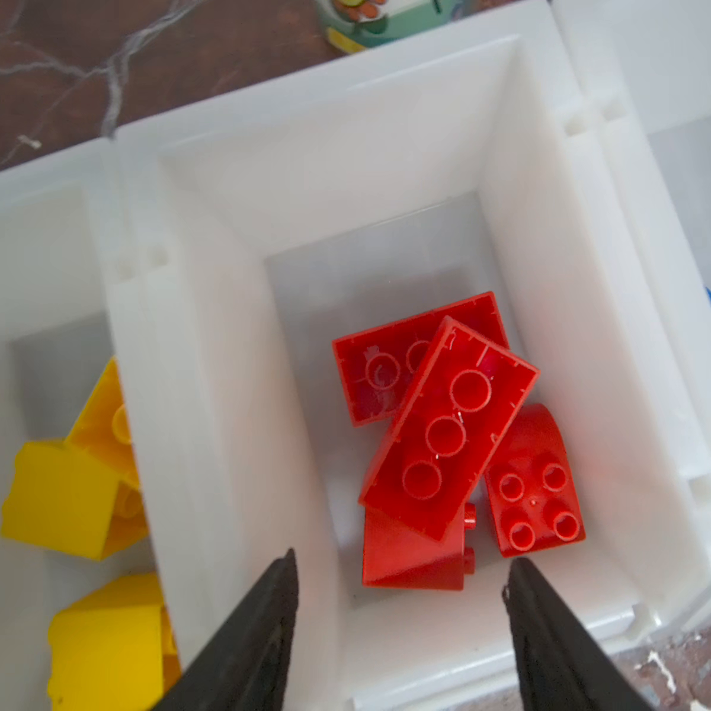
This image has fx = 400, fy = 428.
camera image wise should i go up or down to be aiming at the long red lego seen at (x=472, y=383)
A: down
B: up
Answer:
B
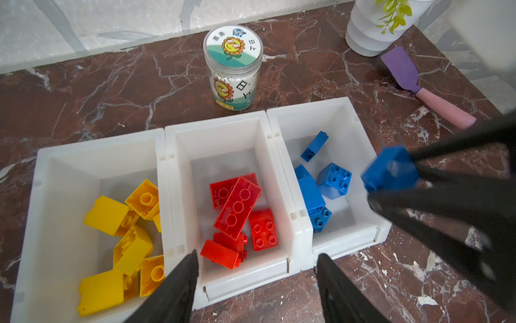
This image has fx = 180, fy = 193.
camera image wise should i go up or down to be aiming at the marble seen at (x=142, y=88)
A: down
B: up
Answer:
B
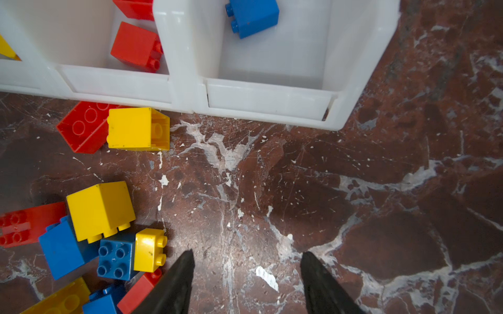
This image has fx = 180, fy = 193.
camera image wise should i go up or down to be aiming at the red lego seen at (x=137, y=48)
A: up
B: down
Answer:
A
